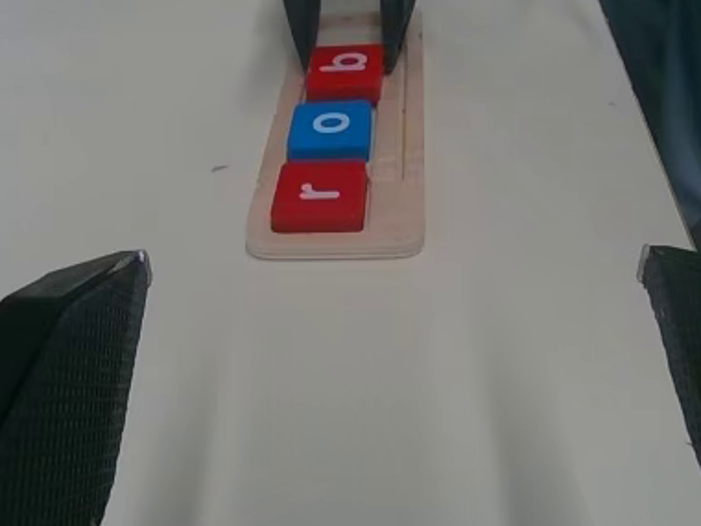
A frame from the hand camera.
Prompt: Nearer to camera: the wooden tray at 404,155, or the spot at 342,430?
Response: spot at 342,430

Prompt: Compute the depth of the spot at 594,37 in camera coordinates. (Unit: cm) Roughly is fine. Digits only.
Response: 32

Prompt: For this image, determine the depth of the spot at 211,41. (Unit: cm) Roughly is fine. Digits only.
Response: 34

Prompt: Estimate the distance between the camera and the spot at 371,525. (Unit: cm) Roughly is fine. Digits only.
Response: 17

